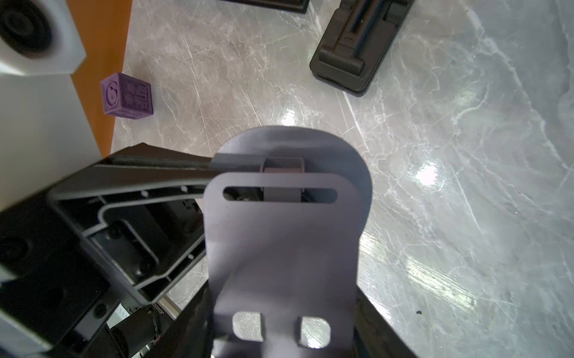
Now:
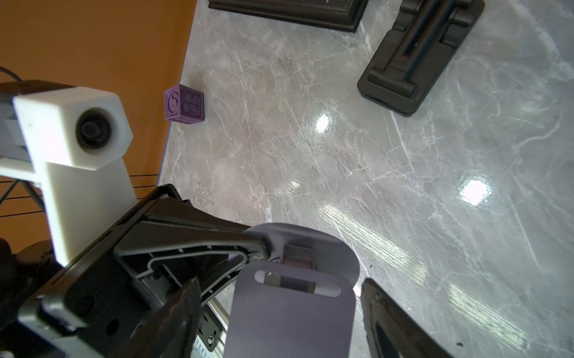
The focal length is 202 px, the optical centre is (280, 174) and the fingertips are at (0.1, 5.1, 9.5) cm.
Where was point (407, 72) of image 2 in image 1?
[355, 49]
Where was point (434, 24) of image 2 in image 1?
[377, 2]
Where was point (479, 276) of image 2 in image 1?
[432, 245]
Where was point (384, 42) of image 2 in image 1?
[332, 21]
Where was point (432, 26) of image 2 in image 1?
[375, 4]
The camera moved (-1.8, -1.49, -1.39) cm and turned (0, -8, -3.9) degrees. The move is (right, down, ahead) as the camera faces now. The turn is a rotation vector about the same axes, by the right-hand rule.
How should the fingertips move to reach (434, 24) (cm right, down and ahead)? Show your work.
Match in image 1: (377, 2)
Lens distortion: small
Without the rotation = (377, 2) rotated by (0, 8, 3.9) degrees = (427, -4)
Disparity in y = -4 − 24 = -28 px
Pixels from centre = -4 − 174 = -178 px
Depth = (focal length × move down − pixels from centre × move ahead) / disparity = (202 × (-1.49) − (-178) × (-1.39)) / (-28) = (-300.98 − 247.42) / (-28) = -548.4 / (-28) = 19.6 cm
Right of the camera ≈ 15.0 cm
Down from the camera ≈ -13.6 cm
Offset = (right, down, depth) − fingertips = (15.0, -13.6, 19.6) − (0.1, 5.1, 9.5) = (14.9, -18.7, 10.1) cm
Would closing now pinch that exact spot? no
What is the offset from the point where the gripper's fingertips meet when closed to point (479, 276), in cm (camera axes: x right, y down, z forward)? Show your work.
Match in image 1: (432, 245)
Lens distortion: small
Without the rotation = (432, 245) rotated by (0, 8, 3.9) degrees = (475, 267)
Disparity in y = 267 − 276 = -9 px, too small to triangulate
Depth by eye ≈ 20.6 cm
Right of the camera ≈ 20.4 cm
Down from the camera ≈ 9.8 cm
Offset = (right, down, depth) − fingertips = (20.4, 9.8, 20.6) − (0.1, 5.1, 9.5) = (20.3, 4.7, 11.1) cm
Would closing now pinch that exact spot? no
